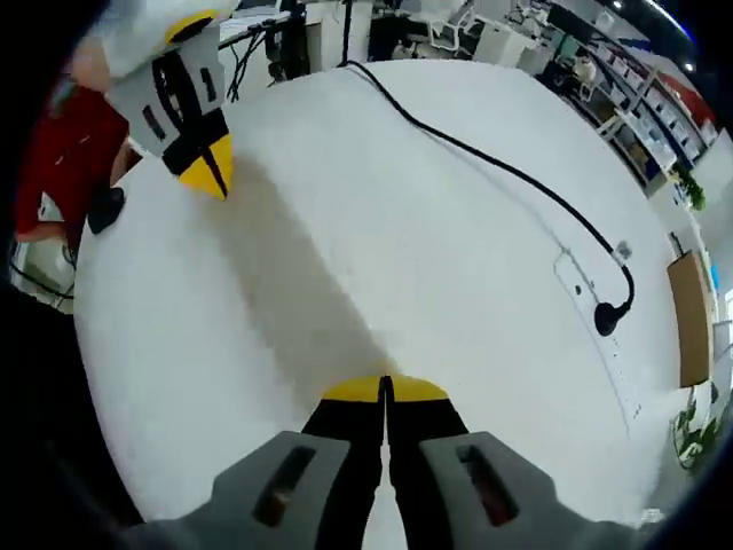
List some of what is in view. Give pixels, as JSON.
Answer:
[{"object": "shelves", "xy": [641, 80]}, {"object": "black cable", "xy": [506, 169]}]

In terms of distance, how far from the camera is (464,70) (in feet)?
1.508

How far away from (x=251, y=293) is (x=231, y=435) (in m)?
0.106

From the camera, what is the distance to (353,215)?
200 millimetres

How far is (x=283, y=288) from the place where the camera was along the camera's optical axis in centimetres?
16.5

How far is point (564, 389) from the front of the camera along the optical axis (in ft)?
0.472

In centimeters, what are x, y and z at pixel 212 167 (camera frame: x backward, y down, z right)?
(-13.4, -7.3, -12.1)

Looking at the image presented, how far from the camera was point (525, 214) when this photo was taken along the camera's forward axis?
0.224 meters

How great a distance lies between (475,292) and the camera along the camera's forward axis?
0.178 m

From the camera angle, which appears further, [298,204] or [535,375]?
[298,204]

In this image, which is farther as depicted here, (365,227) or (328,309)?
(365,227)

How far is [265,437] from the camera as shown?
115 mm

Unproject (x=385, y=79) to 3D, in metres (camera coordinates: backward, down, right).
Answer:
(-0.349, -0.351, 0.012)

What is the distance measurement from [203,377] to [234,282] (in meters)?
0.078

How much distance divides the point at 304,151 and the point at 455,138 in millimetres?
189

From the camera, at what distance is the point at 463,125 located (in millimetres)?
291

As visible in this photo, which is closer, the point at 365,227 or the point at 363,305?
the point at 363,305

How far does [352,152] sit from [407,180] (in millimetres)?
69
